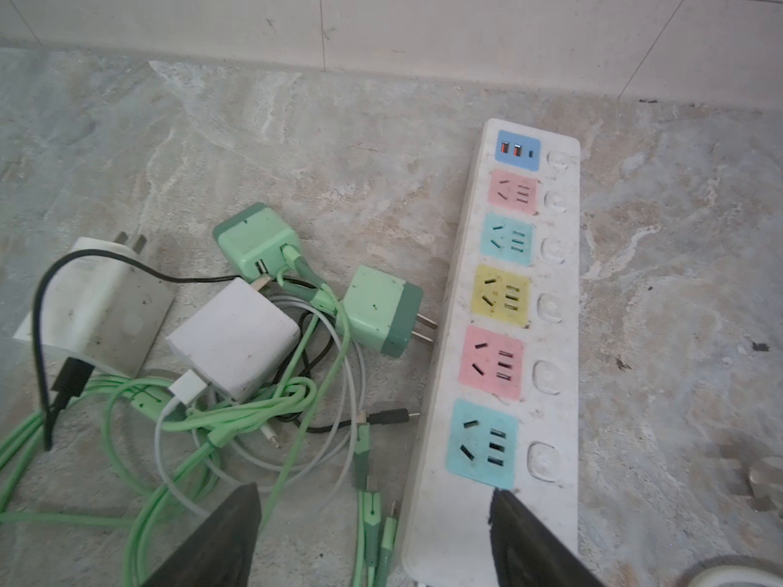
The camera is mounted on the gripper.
### Is it wrong to say that the teal socket at (481, 441) sits left of the flat white charger at (97, 300) from the camera's point of view?
A: no B: yes
B

### If a level laser beam moves downward across the image from its top, which of the teal socket at (481, 441) or the yellow socket at (502, 295) does it cross first?
A: the teal socket B: the yellow socket
B

### A hand sweeping in sideways from the right side of the frame would come level with which one first, the long power strip or the flat white charger at (97, 300)?
A: the flat white charger B: the long power strip
B

### Would tapping the long power strip from the left move it closer to the middle of the image?
A: no B: yes
A

### Would you disagree or agree that, from the camera's view, the teal socket at (481, 441) is not on the gripper's left?
A: agree B: disagree
A

